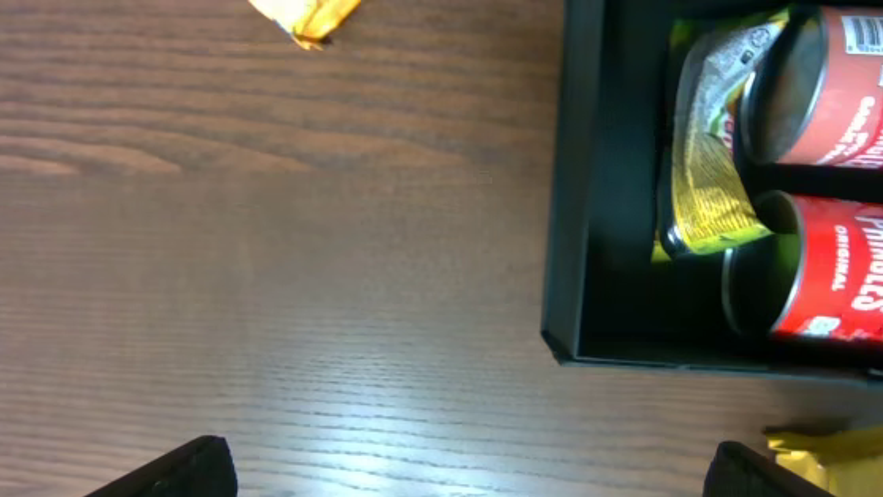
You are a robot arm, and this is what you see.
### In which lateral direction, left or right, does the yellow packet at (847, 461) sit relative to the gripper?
right

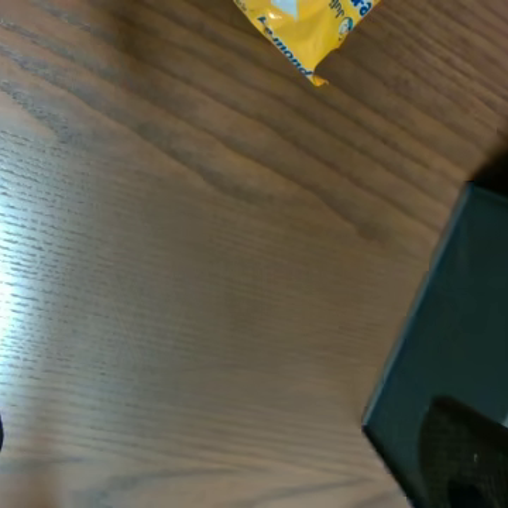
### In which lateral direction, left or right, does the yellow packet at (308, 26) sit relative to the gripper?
right

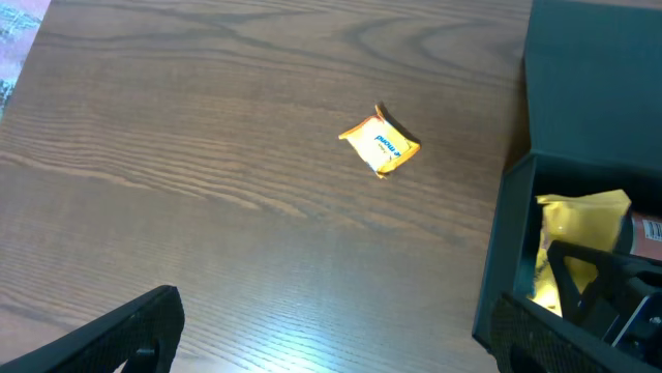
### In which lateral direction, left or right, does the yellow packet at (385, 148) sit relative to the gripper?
right

